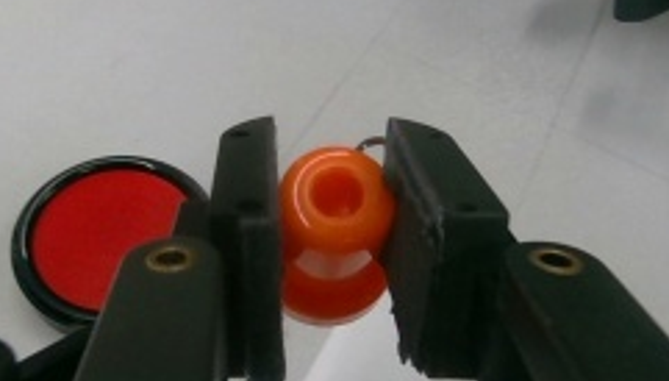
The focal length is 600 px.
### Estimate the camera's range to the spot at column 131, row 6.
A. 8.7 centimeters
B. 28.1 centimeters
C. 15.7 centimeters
B. 28.1 centimeters

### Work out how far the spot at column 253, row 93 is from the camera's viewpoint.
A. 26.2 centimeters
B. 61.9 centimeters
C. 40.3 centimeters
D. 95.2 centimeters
A. 26.2 centimeters

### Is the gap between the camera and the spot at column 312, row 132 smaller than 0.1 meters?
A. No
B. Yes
A. No

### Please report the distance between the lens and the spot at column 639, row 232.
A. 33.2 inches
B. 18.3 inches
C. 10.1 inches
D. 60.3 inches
C. 10.1 inches

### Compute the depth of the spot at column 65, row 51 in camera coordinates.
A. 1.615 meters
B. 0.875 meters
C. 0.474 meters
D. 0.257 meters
D. 0.257 meters

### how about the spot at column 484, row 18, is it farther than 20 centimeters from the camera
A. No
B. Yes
B. Yes

